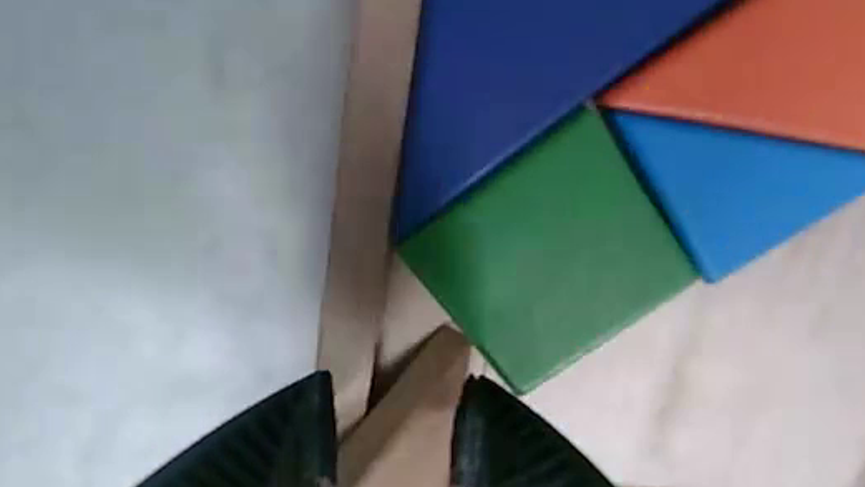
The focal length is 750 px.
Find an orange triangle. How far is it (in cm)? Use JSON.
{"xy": [772, 44], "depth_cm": 10.6}
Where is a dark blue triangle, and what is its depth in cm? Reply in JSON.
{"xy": [542, 27], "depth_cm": 10.5}
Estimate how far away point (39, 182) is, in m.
0.12
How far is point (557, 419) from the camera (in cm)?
14.7
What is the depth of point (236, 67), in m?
0.12
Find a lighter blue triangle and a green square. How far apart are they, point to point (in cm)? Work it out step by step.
Lighter blue triangle: pixel (737, 185), depth ~ 11.1 cm
Green square: pixel (548, 251), depth ~ 11.4 cm
Difference across the image ~ 2.8 cm
Depth difference = 11.4 - 11.1 = 0.3 cm
Total distance = sqrt(difference across the image**2 + depth difference**2) = sqrt(2.8**2 + 0.3**2) = 2.8 cm
